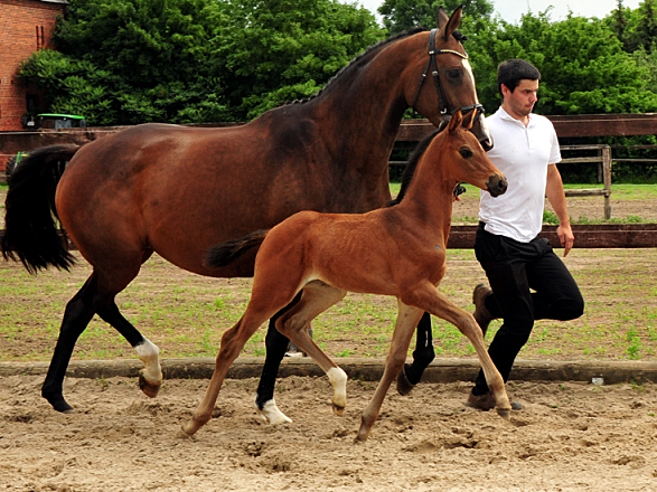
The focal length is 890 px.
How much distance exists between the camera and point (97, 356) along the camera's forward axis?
244 inches

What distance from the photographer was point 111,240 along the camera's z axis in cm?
503

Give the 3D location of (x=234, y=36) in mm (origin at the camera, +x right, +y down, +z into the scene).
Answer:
(-3857, -8610, 36330)

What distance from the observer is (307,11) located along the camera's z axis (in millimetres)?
37536

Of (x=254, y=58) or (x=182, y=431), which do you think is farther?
(x=254, y=58)

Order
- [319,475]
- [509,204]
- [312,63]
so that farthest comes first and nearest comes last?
1. [312,63]
2. [509,204]
3. [319,475]

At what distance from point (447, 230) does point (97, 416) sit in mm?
2153

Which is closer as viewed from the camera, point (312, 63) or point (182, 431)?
point (182, 431)

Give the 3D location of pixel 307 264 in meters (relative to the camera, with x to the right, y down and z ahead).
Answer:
(-0.10, 0.09, 4.23)

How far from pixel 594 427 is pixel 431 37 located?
2156mm

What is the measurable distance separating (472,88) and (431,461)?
1.92 metres

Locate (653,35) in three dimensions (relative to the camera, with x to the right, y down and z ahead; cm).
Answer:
(1963, -1276, 5344)

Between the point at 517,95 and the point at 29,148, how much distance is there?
4885mm

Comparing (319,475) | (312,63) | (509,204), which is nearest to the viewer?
(319,475)

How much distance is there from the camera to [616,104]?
29.0 metres

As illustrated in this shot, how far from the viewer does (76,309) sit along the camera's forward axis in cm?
516

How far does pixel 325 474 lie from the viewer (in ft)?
12.3

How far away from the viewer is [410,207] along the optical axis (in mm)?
4264

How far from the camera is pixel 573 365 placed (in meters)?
5.28

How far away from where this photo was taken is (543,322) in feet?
23.4

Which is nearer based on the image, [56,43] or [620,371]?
[620,371]

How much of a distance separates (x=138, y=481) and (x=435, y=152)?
2011 millimetres

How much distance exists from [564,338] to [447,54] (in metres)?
2.76
